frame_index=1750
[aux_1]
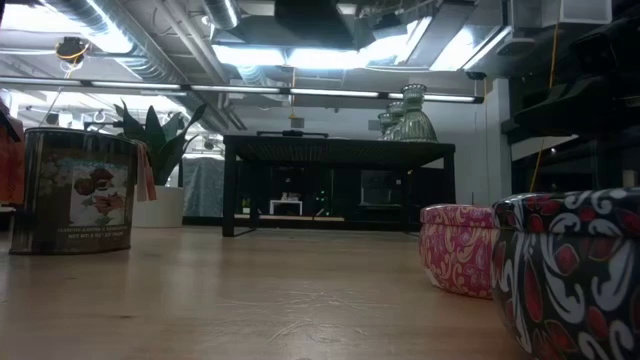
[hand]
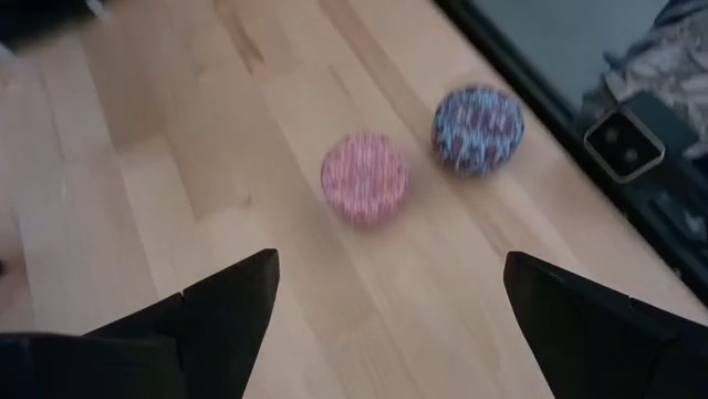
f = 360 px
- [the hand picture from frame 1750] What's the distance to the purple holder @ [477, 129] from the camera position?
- 24.8 cm.
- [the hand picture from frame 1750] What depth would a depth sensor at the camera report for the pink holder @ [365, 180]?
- 24.7 cm.
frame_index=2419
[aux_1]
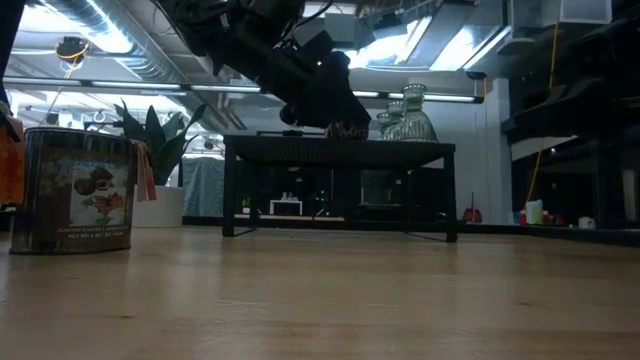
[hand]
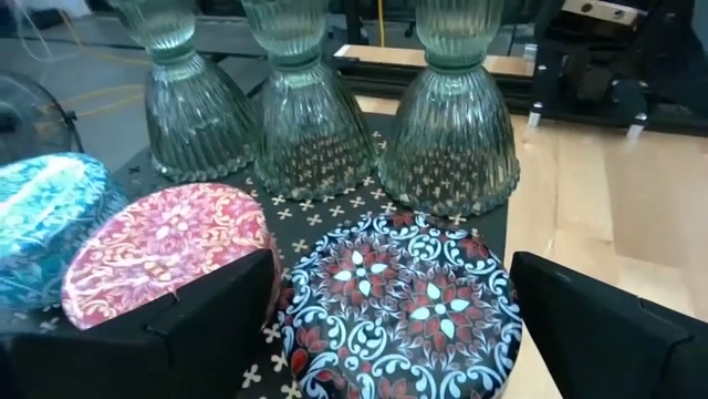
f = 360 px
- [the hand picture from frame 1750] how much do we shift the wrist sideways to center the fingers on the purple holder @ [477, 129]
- 7.2 cm to the right.
